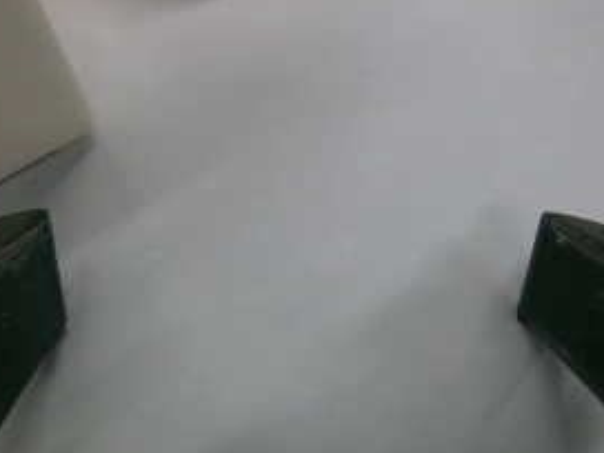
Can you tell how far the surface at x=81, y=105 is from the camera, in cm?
I'd say 10.4 cm.

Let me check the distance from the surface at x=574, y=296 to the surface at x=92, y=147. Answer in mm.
About 99 mm apart.

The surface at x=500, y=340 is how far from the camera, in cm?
9.9 cm, roughly.

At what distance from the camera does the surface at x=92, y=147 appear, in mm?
About 107 mm.

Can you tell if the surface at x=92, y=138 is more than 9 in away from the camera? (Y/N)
N

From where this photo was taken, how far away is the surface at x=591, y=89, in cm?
I'd say 13.1 cm.

